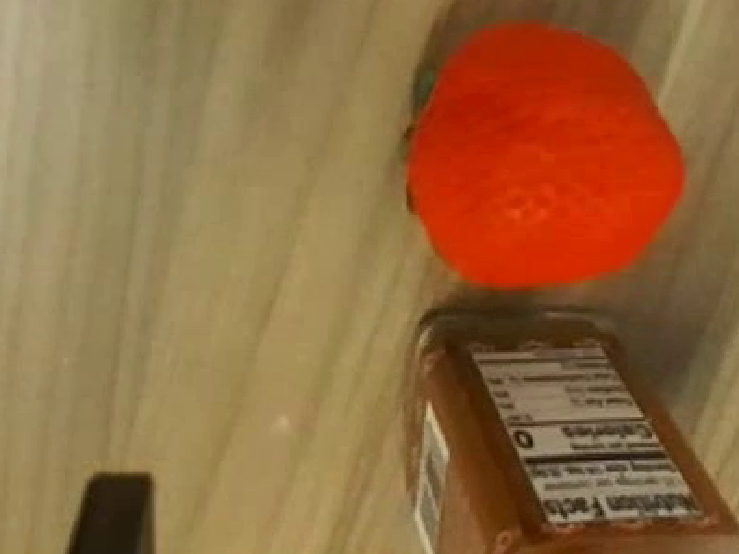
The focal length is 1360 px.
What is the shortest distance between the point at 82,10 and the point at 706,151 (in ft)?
0.40

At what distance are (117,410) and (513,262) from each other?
95 mm

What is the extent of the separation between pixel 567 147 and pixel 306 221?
0.06 metres

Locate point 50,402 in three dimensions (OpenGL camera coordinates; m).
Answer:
(-0.065, -0.026, -0.273)

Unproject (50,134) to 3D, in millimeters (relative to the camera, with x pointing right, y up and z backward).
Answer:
(-58, 26, -245)

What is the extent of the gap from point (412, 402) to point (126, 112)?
0.275ft

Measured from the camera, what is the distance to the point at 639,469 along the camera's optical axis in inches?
9.24

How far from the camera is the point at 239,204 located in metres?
0.26

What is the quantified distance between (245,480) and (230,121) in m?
0.08

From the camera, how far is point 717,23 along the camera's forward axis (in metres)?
0.26

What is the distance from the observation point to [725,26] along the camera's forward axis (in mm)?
259

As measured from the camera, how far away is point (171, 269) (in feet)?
0.86

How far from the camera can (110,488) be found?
14.7 cm

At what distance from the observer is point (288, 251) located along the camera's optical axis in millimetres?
266

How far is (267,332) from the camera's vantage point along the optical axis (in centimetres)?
27.4

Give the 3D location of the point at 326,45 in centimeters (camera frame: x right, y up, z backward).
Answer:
(-0.8, 4.2, -24.6)

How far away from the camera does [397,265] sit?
0.27 m
